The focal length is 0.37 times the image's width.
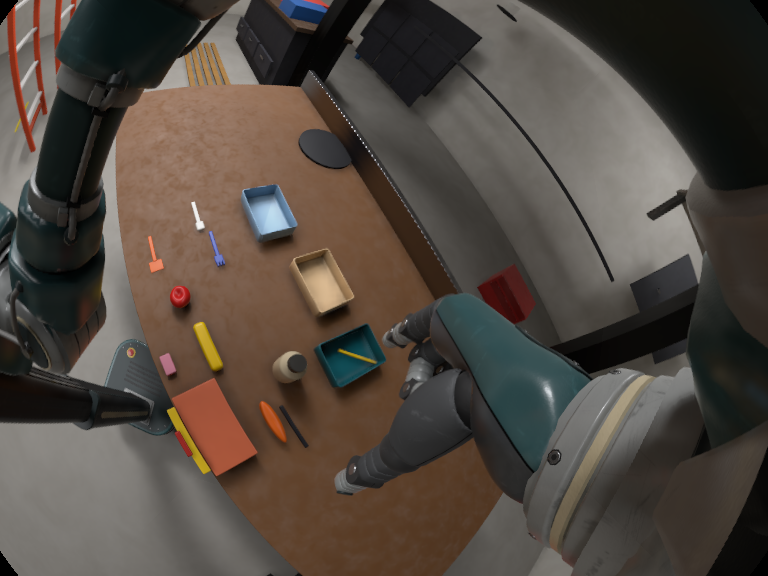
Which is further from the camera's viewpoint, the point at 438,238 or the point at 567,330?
the point at 567,330

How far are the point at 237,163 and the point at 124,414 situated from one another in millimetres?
942

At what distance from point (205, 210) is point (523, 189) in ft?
13.37

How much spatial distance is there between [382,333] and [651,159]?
404.5 cm

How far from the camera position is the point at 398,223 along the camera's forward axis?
1117mm

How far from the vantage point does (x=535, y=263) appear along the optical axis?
3.86 meters

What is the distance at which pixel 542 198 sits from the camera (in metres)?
3.46

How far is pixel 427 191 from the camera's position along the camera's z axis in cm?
322.0

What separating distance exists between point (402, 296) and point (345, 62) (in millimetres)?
4941

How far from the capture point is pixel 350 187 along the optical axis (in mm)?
1110

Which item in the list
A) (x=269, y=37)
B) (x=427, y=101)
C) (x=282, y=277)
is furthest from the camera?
(x=427, y=101)

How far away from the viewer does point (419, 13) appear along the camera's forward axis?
2966mm

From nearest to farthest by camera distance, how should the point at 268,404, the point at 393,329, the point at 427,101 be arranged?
the point at 393,329
the point at 268,404
the point at 427,101

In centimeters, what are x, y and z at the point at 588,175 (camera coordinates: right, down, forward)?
(275.5, -151.5, 286.4)

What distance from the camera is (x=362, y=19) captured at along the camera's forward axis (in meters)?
4.07

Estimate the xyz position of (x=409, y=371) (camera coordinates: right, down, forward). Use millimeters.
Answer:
(16, 53, 172)

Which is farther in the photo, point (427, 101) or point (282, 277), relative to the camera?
point (427, 101)

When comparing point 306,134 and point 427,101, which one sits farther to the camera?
point 427,101

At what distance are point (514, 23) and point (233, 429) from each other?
17.162 ft

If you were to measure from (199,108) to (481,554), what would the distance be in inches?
144.43

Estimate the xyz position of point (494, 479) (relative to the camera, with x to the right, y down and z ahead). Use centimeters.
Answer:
(3.4, 6.0, 6.8)

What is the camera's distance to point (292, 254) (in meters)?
0.84

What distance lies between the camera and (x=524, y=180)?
139.71 inches
